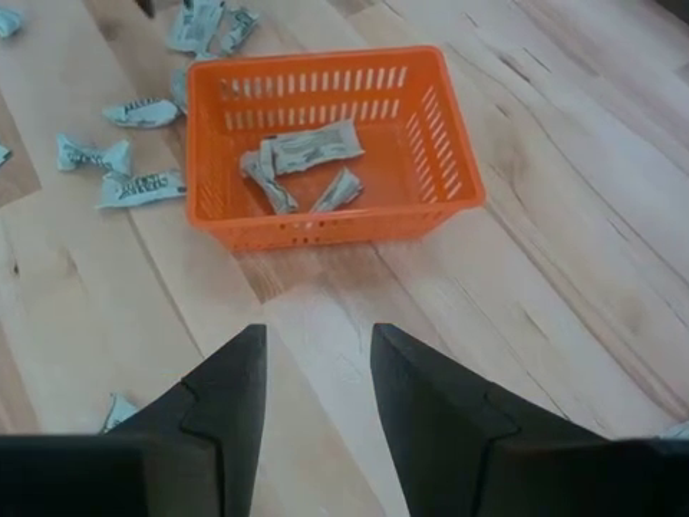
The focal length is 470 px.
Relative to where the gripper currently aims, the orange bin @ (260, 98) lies 2.1cm to the left and 4.9cm up.
